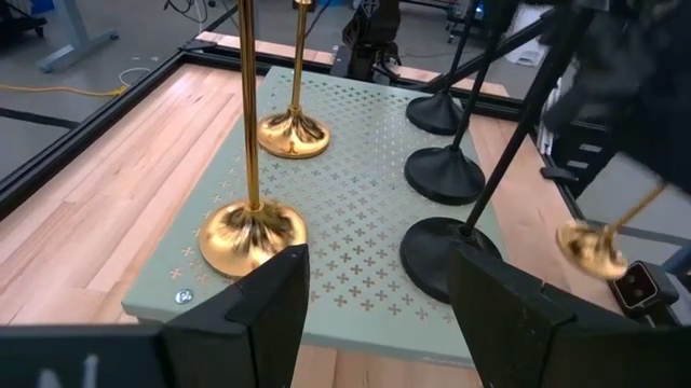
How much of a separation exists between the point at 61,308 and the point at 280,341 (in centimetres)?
36.7

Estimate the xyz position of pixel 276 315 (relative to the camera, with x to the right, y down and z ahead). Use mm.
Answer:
(-15, 24, 72)

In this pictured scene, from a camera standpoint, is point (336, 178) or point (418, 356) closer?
point (418, 356)

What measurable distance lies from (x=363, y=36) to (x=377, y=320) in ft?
1.933

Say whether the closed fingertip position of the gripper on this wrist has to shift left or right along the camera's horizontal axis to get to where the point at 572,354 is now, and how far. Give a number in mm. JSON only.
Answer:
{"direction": "right", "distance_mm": 25}

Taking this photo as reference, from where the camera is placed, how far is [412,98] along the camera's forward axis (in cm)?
41.0

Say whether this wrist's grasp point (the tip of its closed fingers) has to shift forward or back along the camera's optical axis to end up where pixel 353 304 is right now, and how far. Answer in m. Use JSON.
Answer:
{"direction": "forward", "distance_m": 0.099}

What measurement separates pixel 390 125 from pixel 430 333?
0.223 meters

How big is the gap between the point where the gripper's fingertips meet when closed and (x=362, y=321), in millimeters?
106

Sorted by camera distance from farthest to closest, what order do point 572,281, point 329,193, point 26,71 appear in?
1. point 26,71
2. point 572,281
3. point 329,193

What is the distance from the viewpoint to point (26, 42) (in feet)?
7.650

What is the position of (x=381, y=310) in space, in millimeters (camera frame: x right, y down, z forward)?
(20, 68, 209)

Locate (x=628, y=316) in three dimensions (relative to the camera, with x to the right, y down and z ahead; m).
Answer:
(0.329, 0.140, 0.405)

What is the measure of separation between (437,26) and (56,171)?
13.610 ft

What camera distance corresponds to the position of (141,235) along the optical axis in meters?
0.399

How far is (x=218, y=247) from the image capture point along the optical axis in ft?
0.689

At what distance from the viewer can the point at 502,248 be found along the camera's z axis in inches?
9.81

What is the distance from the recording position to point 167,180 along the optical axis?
467mm

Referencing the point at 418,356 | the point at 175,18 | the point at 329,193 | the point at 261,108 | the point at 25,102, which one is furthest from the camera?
the point at 175,18

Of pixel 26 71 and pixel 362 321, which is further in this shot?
pixel 26 71

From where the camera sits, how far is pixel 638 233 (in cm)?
181.1

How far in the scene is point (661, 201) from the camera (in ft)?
6.748

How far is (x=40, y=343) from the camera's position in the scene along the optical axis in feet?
0.114

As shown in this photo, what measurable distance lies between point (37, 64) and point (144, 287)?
2820 mm

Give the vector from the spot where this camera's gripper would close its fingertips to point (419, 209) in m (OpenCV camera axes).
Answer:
(0.046, -0.009, 0.167)

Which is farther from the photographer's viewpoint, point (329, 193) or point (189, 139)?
point (189, 139)

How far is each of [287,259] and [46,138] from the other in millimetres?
2205
